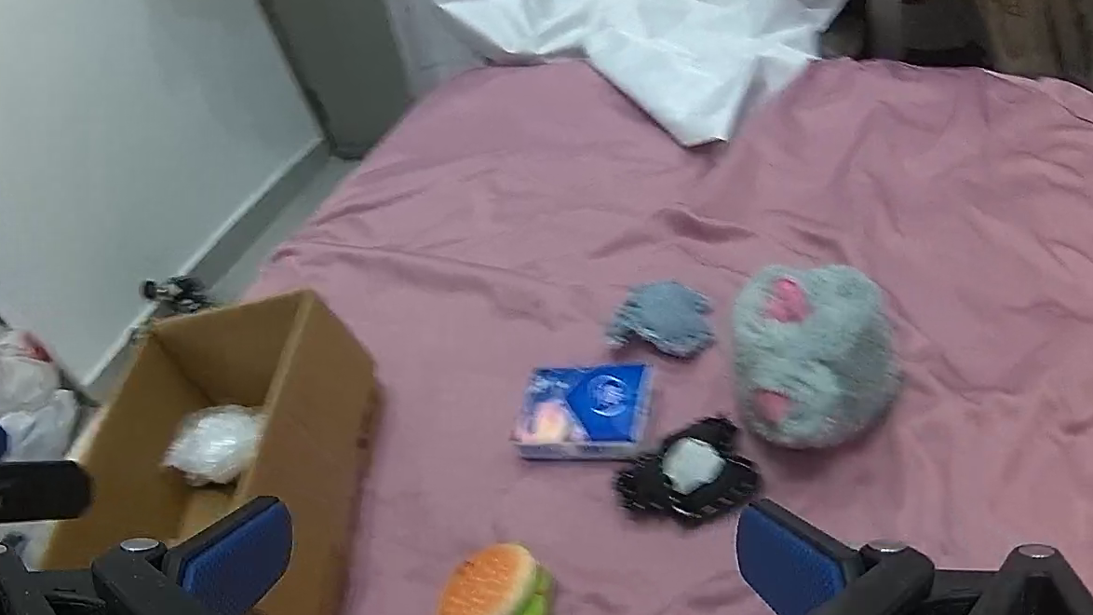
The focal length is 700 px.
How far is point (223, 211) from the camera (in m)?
1.568
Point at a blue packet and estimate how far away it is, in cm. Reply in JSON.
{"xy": [585, 412], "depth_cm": 36.0}
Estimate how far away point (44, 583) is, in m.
0.074
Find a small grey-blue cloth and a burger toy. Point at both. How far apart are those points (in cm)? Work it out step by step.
Small grey-blue cloth: pixel (661, 319), depth ≈ 39.0 cm
Burger toy: pixel (492, 603), depth ≈ 29.7 cm
Gap across the image ≈ 16.0 cm
Depth gap = 39.0 - 29.7 = 9.3 cm
Straight-line distance = √(gap across the image² + depth gap²) = √(16.0² + 9.3²) = 18.5 cm
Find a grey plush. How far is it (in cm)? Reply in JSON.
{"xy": [814, 368], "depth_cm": 28.3}
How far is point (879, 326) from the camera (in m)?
0.293
